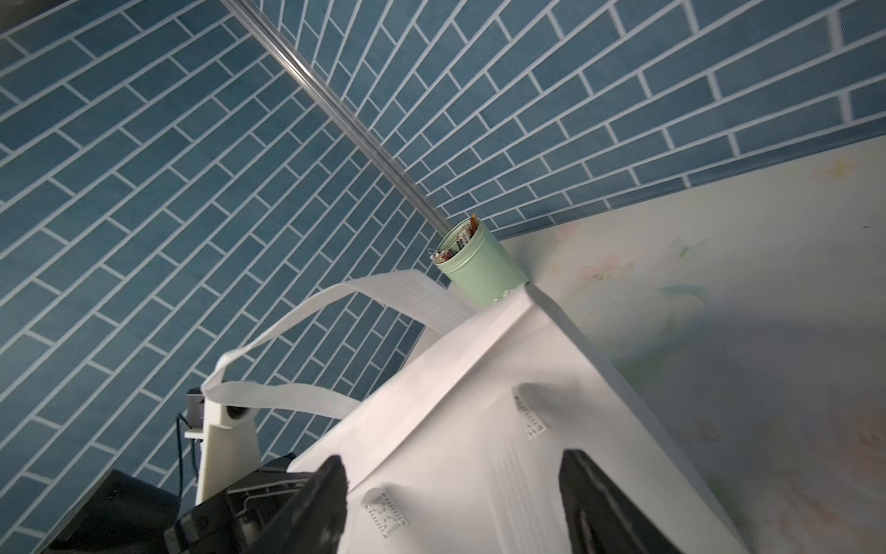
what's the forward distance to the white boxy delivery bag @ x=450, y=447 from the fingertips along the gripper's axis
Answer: 63 millimetres
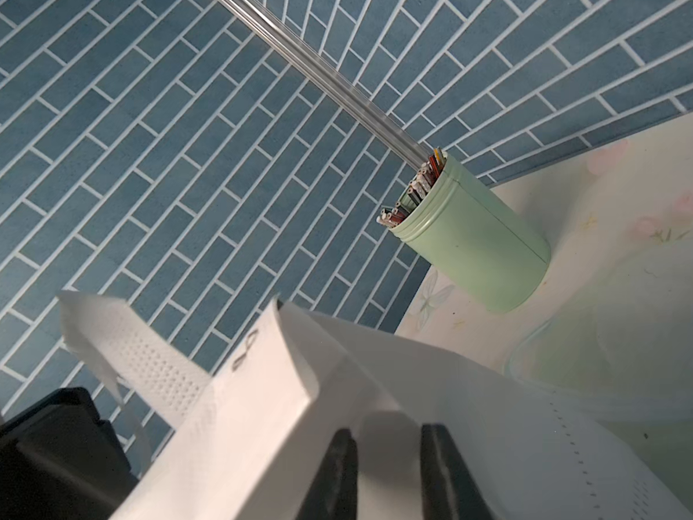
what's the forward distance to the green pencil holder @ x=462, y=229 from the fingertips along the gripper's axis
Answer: 306 millimetres
